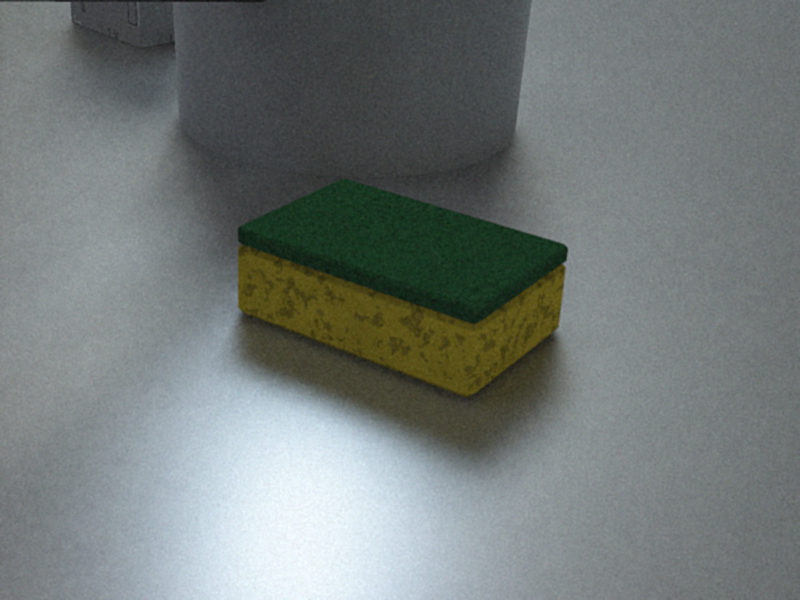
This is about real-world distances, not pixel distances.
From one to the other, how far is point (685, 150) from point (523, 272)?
0.784 feet

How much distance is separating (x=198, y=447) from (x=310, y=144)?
218 millimetres

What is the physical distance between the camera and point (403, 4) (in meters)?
0.516

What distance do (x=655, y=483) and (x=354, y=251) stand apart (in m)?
0.120

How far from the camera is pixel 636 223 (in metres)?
0.518

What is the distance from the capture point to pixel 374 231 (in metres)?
0.417

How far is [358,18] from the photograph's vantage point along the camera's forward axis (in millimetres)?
515

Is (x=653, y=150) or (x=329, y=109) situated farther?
(x=653, y=150)

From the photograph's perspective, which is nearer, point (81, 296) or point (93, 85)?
point (81, 296)

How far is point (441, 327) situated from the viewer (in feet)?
1.245

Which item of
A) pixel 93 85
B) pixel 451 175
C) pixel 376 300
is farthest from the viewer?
pixel 93 85

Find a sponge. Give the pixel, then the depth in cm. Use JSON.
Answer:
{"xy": [402, 283], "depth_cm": 38.3}

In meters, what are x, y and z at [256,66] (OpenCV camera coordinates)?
(-0.061, -0.099, 0.534)

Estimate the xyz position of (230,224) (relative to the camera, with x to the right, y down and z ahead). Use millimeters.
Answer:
(-67, -30, 495)

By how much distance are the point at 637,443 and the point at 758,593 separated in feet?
0.224

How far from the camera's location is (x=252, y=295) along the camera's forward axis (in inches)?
16.55

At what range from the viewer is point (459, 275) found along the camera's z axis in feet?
1.278

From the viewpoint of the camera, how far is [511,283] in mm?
386
